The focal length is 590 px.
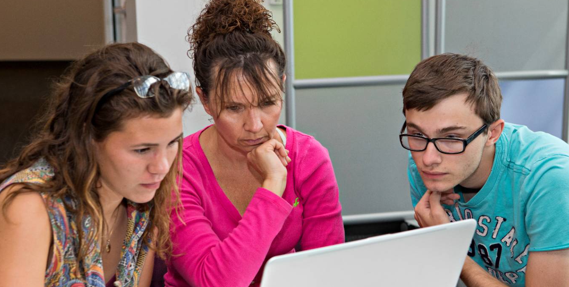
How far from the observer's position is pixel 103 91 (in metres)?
1.11

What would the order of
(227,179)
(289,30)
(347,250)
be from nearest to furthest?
(347,250), (227,179), (289,30)

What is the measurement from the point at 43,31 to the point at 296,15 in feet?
14.2

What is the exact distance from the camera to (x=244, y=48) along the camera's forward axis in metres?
1.46

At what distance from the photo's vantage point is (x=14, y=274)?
1.02m

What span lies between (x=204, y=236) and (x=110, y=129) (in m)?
0.39

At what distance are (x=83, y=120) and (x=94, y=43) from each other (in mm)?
5347

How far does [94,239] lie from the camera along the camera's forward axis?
1.17 meters

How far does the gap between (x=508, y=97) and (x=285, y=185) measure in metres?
2.07

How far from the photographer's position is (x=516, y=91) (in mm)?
3145

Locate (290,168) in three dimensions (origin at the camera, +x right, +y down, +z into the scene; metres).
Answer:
(0.01, 0.06, 1.54)

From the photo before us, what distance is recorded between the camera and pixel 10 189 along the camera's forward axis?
1.08m

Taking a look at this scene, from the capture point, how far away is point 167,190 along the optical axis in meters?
1.31

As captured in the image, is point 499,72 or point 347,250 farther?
point 499,72

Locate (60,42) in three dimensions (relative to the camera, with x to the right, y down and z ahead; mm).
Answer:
(-2367, -1069, 6366)

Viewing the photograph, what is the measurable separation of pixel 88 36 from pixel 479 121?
5.64m

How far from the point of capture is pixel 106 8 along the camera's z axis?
337 centimetres

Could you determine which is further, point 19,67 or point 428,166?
point 19,67

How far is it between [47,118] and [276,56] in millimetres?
570

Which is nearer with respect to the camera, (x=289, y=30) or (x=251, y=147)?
(x=251, y=147)

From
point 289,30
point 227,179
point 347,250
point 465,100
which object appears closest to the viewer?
point 347,250

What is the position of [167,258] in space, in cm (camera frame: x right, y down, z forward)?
(-28, 28, 145)

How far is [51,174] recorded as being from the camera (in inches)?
45.0
